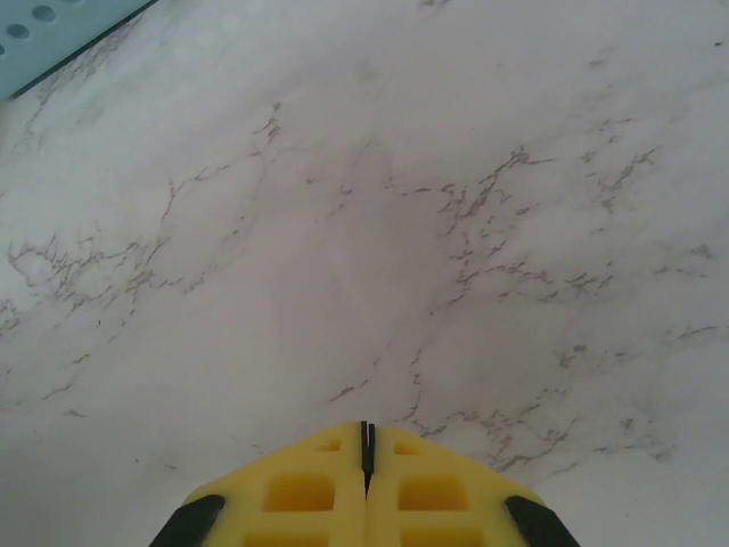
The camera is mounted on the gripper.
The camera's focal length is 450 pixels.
**Question:** Distance, the surface at (x=223, y=210) to the surface at (x=180, y=351)?
A. 5.5 cm
B. 11.9 cm
C. 1.2 cm
D. 2.6 cm
**Answer:** A

**Question:** Work out how far the surface at (x=599, y=262) is from the camera's viewpoint.
A. 7.6 cm
B. 12.6 cm
C. 21.0 cm
D. 4.6 cm
**Answer:** B

**Question:** Range to the surface at (x=223, y=210)?
A. 36.6 cm
B. 17.1 cm
**Answer:** B

**Question:** Quick one: depth of the surface at (x=180, y=351)?
A. 16.6 cm
B. 4.0 cm
C. 8.1 cm
**Answer:** A

**Question:** Quick one: how much further out is the surface at (x=308, y=286) than the surface at (x=632, y=148)?
A. 2.5 cm
B. 0.3 cm
C. 1.2 cm
D. 0.6 cm
**Answer:** A

